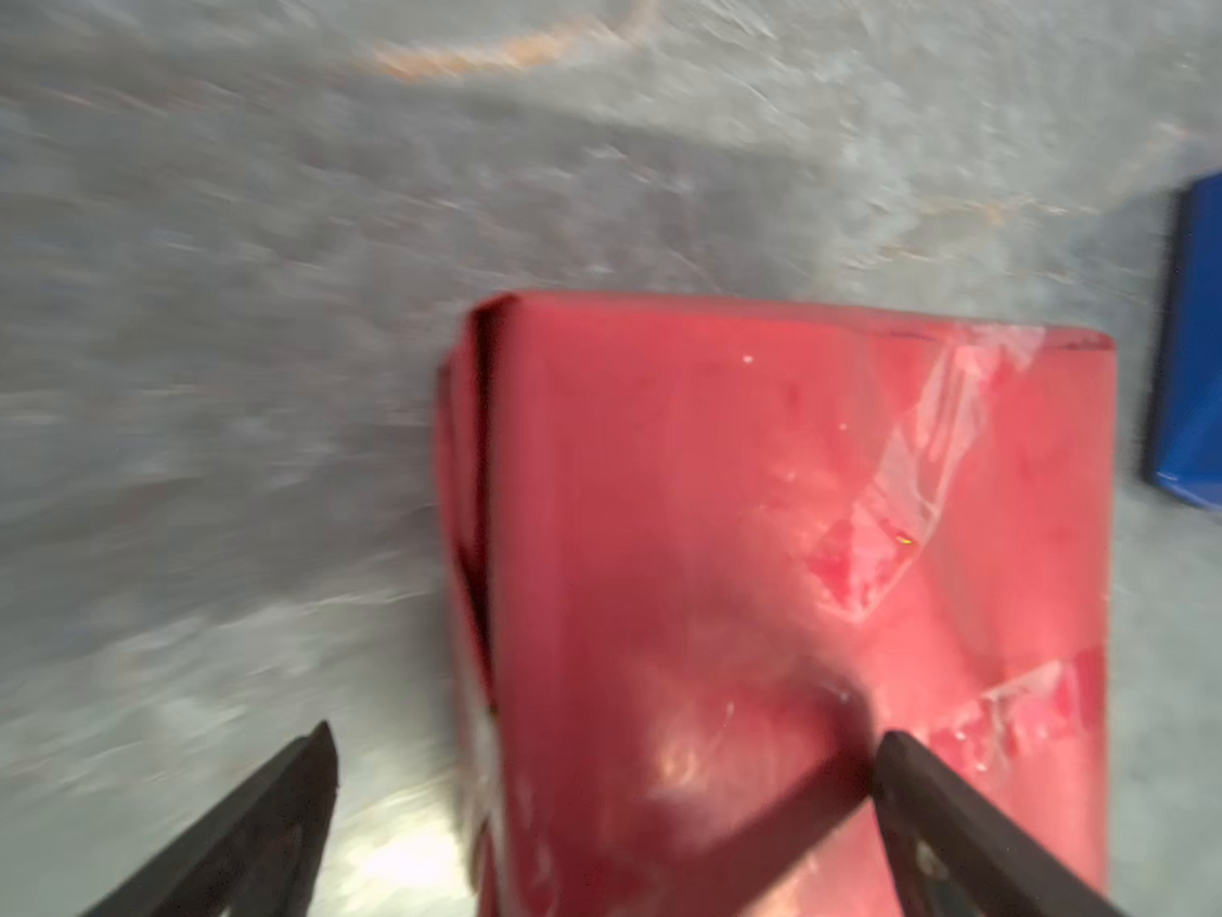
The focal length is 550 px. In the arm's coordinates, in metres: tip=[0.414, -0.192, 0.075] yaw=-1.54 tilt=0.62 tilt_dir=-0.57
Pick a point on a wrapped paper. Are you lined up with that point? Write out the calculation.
Wrapped paper: pixel (770, 570)
Spot straight below the gripper: (585, 775)
Gap right in the picture: about 0.028 m
Gap up in the picture: about 0.033 m
Picture right, in the arm's axes = (cos(yaw), sin(yaw)) = (cos(-1.54), sin(-1.54)) = (0.031, -1.000)
Picture up, in the arm's axes = (-sin(yaw), cos(yaw)) = (1.000, 0.031)
Move = gap right * picture right + gap up * picture up = 0.028 * (0.031, -1.000) + 0.033 * (1.000, 0.031) = (0.034, -0.027) m
Target = tip + move = (0.414, -0.192) + (0.034, -0.027) = (0.448, -0.219) m
Distance to move = sqrt(0.034^2 + (-0.027)^2) = 0.043 m
Lined up (within 0.02 m)? 0.043 >= 0.02, so no
